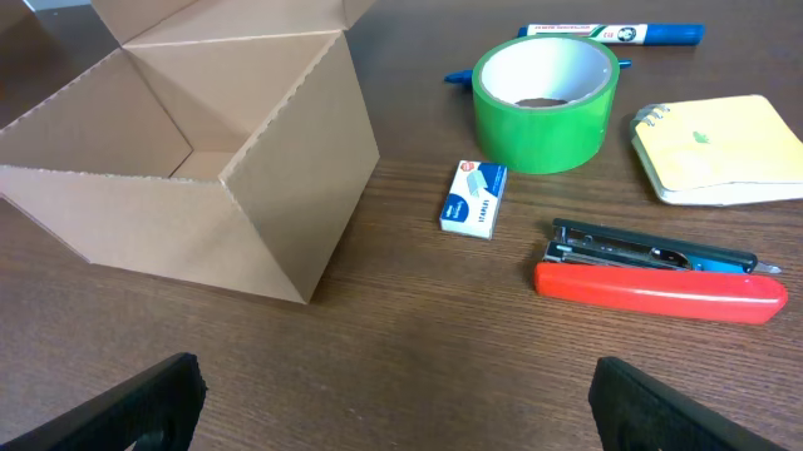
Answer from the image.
the red stapler offset left or right of the jaws = right by 0.123 m
the blue marker offset left or right of the jaws = right by 0.175 m
the green tape roll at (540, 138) offset left or right of the jaws = right by 0.087 m
